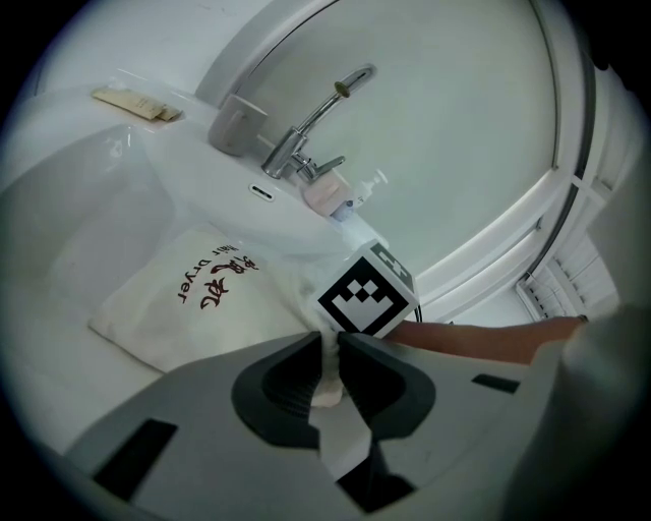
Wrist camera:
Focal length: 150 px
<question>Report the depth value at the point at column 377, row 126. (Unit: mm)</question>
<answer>It's about 396 mm away.</answer>
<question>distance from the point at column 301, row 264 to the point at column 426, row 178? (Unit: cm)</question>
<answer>About 63.6 cm, straight-line.</answer>
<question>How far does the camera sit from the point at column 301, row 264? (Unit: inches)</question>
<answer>Looks like 15.8 in.</answer>
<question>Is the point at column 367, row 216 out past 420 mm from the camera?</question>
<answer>yep</answer>
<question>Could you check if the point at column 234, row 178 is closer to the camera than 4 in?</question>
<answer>nope</answer>
